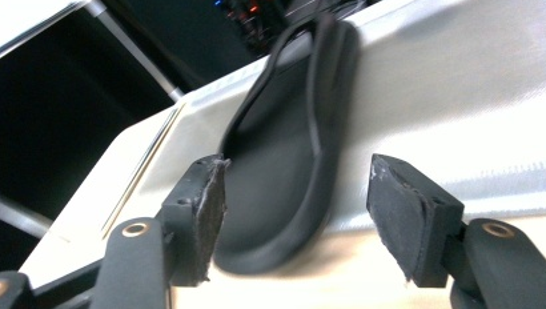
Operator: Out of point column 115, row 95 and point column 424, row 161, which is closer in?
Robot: point column 424, row 161
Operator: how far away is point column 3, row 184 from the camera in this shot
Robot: 1.08 meters
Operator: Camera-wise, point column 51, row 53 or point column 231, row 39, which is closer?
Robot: point column 51, row 53
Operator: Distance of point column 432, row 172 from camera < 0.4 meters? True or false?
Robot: true
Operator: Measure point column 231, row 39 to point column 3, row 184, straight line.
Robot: 1.30 meters
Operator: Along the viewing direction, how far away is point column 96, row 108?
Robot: 1.39 meters
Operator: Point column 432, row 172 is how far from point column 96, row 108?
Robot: 1.57 meters
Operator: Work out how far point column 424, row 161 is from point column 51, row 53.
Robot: 1.59 meters
